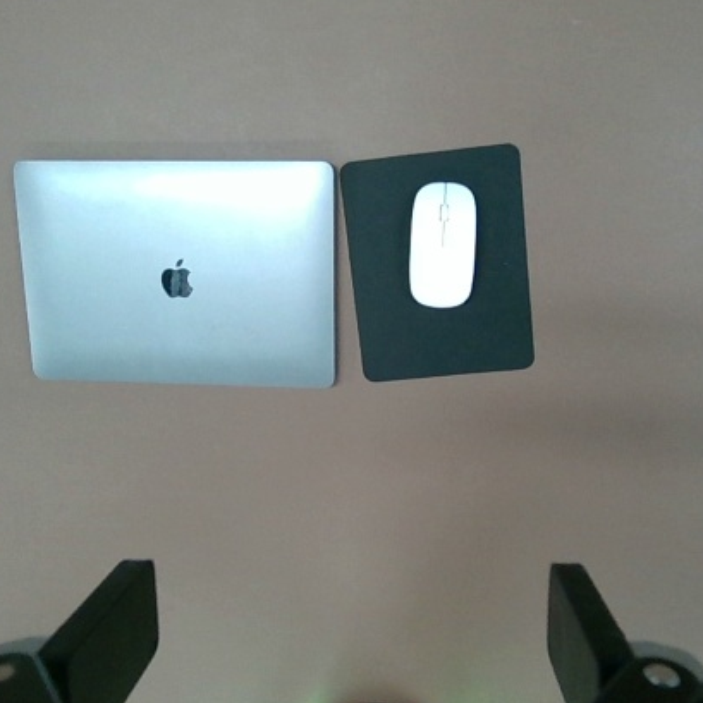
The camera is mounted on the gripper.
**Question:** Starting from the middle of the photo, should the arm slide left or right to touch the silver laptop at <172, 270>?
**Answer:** Left.

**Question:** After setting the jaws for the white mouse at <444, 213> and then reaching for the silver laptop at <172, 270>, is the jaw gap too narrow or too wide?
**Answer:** Too narrow.

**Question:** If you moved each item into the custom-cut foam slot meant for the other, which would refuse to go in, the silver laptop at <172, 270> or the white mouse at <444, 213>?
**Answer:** The silver laptop.

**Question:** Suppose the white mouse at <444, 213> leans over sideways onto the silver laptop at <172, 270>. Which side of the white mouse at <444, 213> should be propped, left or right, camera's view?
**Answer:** Left.

